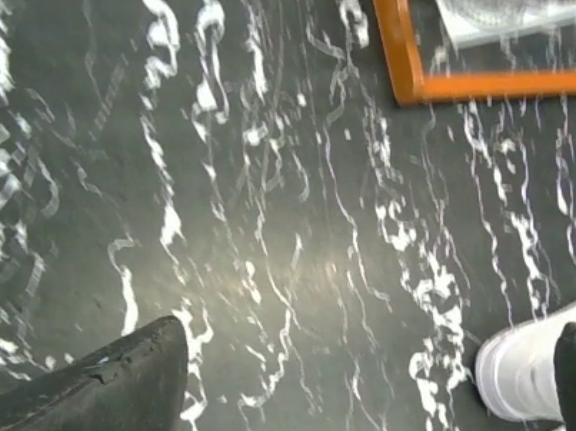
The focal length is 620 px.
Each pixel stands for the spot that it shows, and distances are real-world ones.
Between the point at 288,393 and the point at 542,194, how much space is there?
31.1cm

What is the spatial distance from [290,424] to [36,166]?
26.8cm

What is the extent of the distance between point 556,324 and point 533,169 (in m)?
0.177

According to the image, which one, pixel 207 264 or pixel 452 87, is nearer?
pixel 207 264

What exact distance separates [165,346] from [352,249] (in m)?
0.393

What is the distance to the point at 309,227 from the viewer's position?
51.6cm

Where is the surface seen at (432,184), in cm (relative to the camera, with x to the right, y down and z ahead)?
(13.2, -2.8, 55.2)

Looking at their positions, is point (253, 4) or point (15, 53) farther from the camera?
point (253, 4)

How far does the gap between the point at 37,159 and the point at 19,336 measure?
0.419ft

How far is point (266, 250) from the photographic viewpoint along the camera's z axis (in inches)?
19.81

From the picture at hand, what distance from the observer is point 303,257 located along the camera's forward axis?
1.670ft

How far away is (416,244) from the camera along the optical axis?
534 mm

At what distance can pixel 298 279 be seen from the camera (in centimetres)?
50.3

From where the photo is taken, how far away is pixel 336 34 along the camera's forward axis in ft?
1.853

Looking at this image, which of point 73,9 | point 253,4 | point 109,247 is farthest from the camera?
point 253,4

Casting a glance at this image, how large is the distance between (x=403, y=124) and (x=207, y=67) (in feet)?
0.577

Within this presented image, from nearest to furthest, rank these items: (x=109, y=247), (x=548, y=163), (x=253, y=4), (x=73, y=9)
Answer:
(x=109, y=247) → (x=73, y=9) → (x=253, y=4) → (x=548, y=163)

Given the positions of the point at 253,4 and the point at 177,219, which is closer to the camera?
the point at 177,219

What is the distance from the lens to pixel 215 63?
1.743 feet

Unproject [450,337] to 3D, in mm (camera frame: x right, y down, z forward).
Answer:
(142, 107, 521)

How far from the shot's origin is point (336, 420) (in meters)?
0.483

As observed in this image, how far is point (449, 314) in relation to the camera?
0.526m

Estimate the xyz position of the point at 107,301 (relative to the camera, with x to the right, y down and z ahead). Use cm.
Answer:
(-12.8, 6.3, 46.7)
